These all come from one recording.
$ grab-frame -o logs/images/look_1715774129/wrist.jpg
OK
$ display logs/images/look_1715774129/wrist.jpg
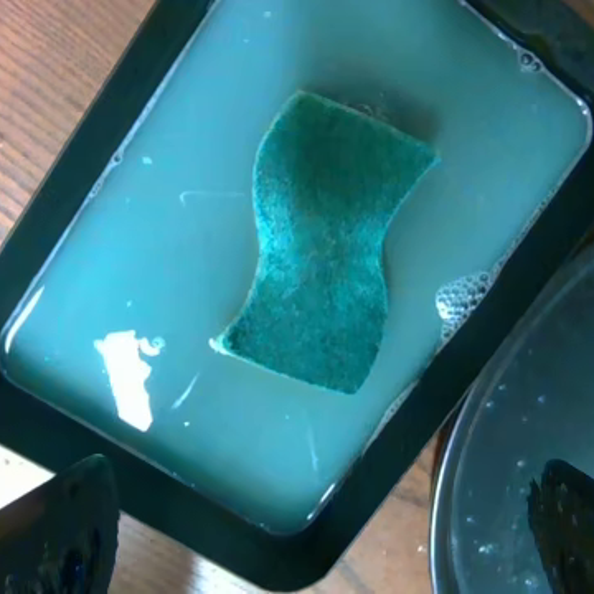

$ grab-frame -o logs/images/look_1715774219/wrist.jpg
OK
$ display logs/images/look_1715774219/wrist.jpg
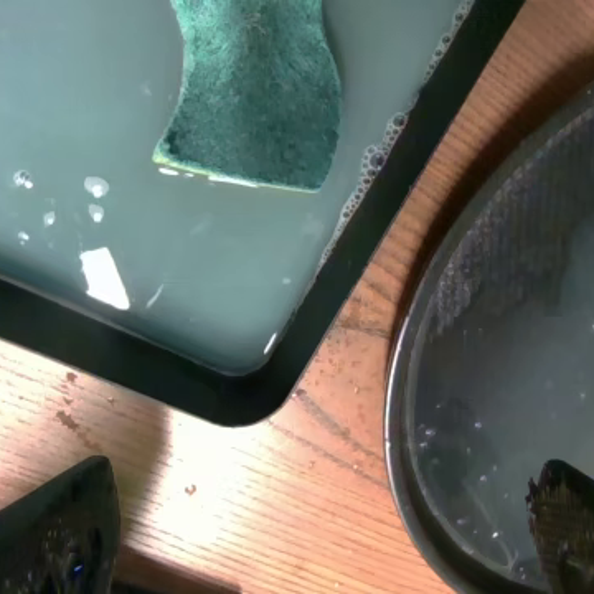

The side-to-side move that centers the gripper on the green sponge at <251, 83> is 24 mm to the left.
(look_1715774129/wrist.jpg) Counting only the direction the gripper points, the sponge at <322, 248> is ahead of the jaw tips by 130 mm.
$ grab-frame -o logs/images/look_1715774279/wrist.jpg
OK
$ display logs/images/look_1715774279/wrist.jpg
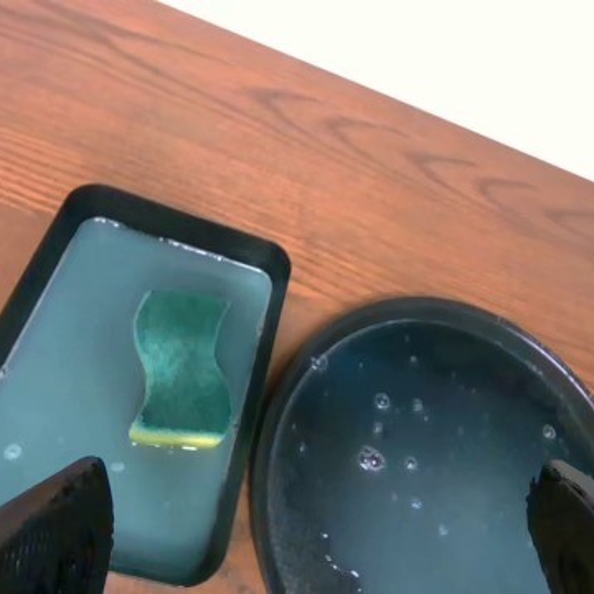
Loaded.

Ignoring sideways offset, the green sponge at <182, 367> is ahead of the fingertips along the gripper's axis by 262 mm.
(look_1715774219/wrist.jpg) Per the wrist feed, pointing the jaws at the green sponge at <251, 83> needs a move up.
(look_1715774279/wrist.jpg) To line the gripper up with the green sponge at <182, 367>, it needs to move 104 mm to the left.
